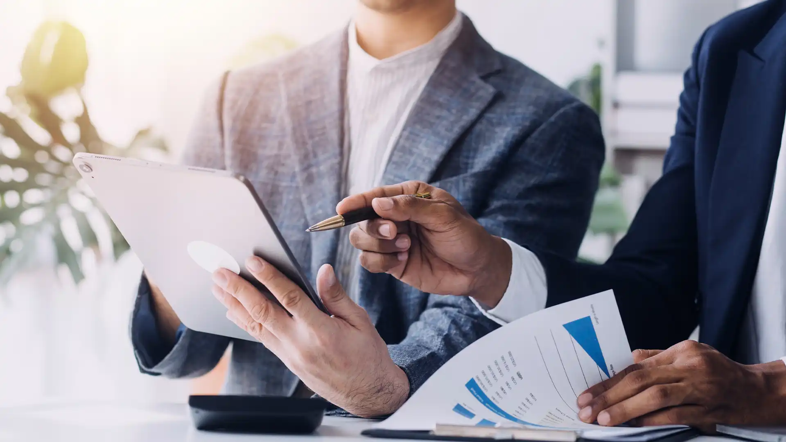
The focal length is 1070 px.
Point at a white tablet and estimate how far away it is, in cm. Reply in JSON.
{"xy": [188, 231], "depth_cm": 109.9}
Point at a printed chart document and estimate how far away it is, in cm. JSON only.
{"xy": [527, 373], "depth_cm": 107.8}
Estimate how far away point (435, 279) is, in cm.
128.9
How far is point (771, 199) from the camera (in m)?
1.41
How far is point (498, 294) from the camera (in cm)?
136.0
